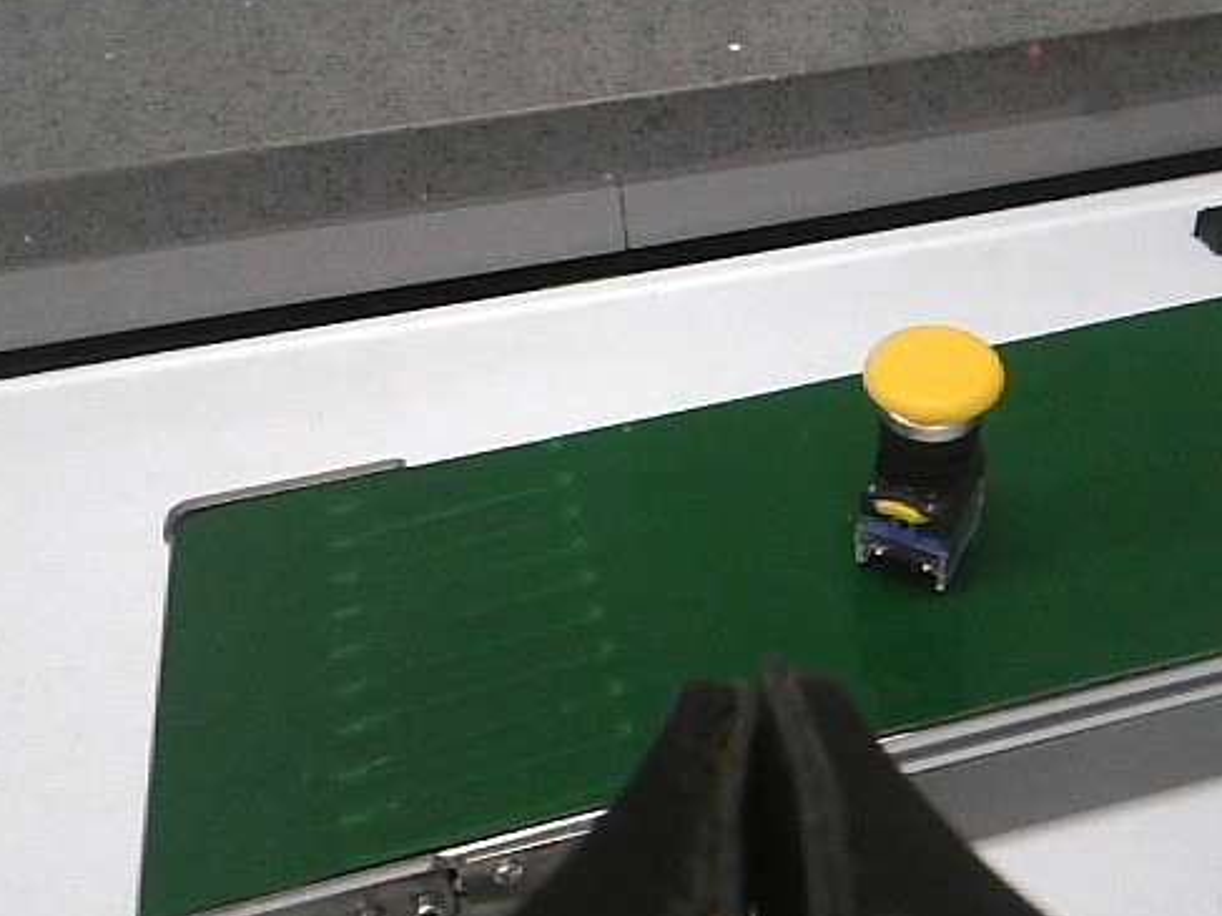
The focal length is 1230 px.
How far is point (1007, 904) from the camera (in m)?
0.08
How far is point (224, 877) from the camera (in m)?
0.32
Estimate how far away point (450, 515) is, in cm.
40.9
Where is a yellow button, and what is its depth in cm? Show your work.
Location: (929, 375)
Edges: (864, 375), (1002, 375)
Apparent size = 1002 - 864 = 138 px
Physical size ≈ 3.5 cm
Depth = focal length × physical size / apparent size = 1230 × 3.5 / 138 = 31.2 cm
